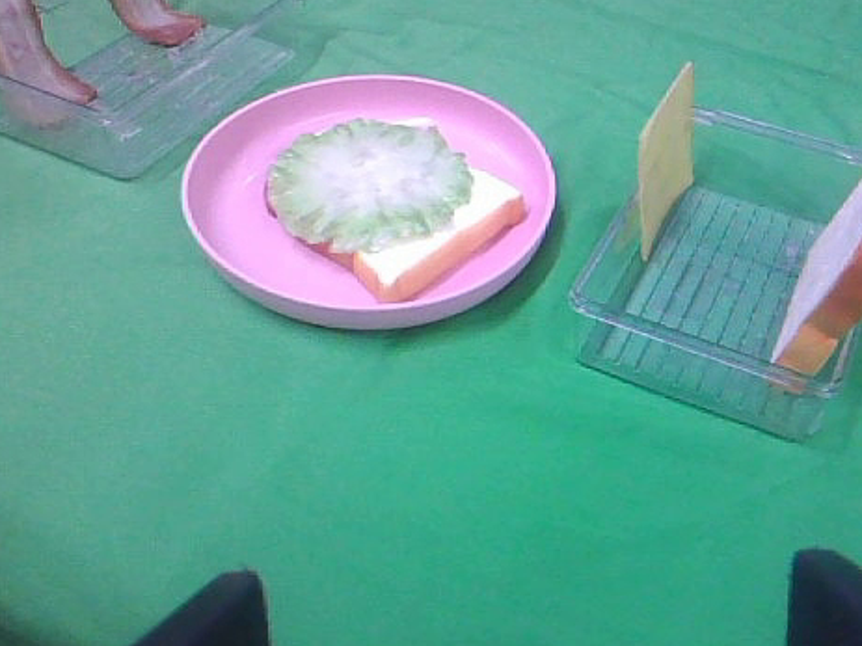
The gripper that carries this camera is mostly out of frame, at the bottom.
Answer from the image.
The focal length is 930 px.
Measured along the approach axis, the fingertips are short of the bread at pixel (857, 254) by 292 mm.
The forward distance from the fingertips along the gripper's pointing direction to the plate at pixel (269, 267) is 394 mm.
To bring the tool in line with the bread at pixel (857, 254), nudge it right.
Relative to the jaws, the side-to-side position of the plate is 126 mm to the left.
